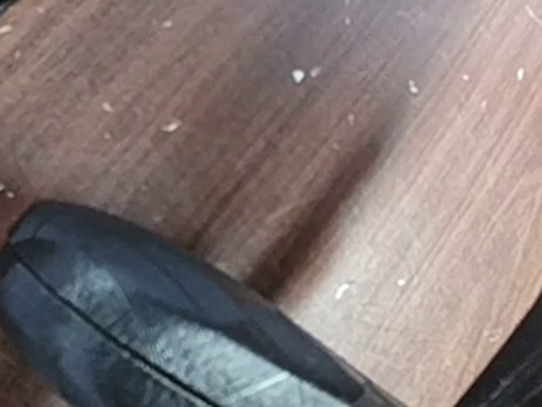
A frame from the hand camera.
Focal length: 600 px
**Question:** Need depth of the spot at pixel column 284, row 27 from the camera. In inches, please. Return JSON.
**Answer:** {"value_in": 6.3}

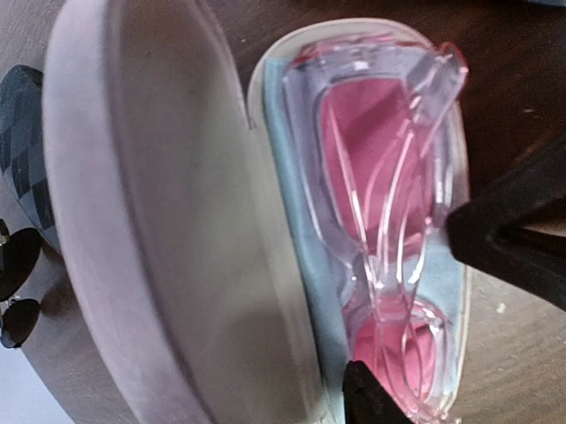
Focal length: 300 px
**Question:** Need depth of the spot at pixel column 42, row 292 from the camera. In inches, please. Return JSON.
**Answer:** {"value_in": 7.6}

